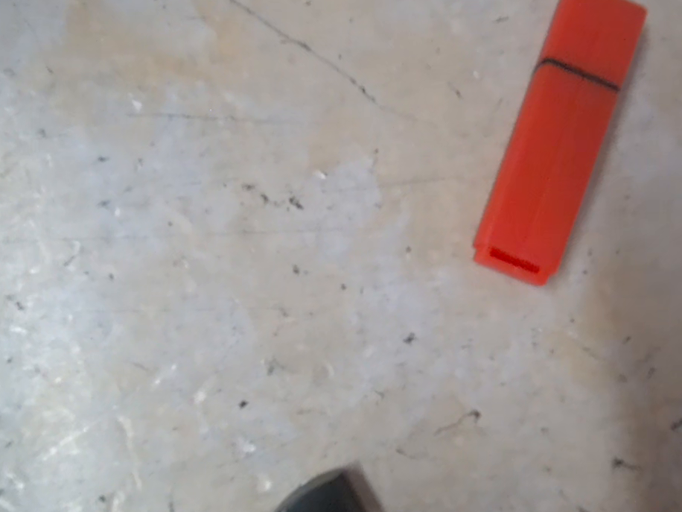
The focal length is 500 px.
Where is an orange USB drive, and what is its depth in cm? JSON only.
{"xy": [563, 121], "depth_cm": 10.2}
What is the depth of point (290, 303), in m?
0.11
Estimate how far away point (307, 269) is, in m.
0.11
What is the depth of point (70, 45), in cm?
10.6
